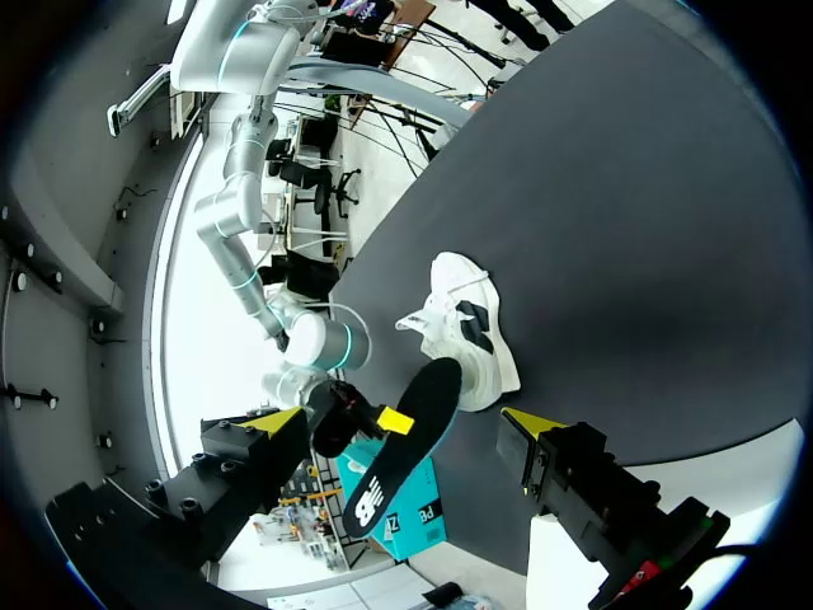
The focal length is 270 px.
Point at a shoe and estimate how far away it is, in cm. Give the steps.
Location: (459, 318)
Edge pixels: (433, 358), (498, 305)
Span in the image = sqrt((498 - 433)^2 + (358 - 305)^2) = 84 px
Physical span ≈ 14.0 cm
Distance = focal length * physical span / span in the image = 270 * 14.0 / 84 = 45.0 cm
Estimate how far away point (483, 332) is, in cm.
41.1
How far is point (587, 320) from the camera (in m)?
0.30
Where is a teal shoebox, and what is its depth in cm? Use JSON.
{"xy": [410, 528], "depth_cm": 51.8}
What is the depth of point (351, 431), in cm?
36.6
